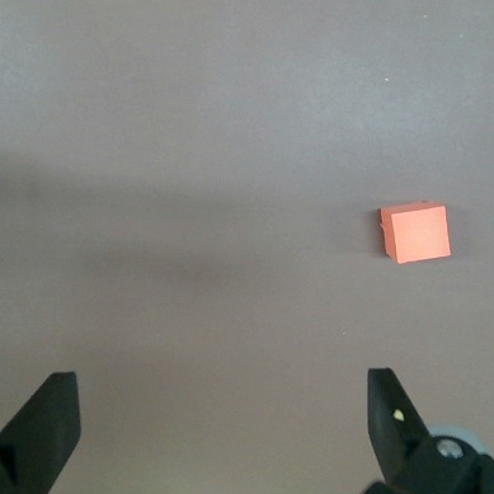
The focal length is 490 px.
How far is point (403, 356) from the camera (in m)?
0.640
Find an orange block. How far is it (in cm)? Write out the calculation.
Position in the image: (417, 231)
Endpoints: (411, 203), (419, 261)
Size in pixels = √((419 − 411)² + (261 − 203)²) = 59 px
Real size ≈ 6.8 cm
Distance = focal length × real size / size in pixels = 490 × 6.8 / 59 = 56.5 cm
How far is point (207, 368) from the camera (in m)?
0.654
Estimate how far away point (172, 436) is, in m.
0.667
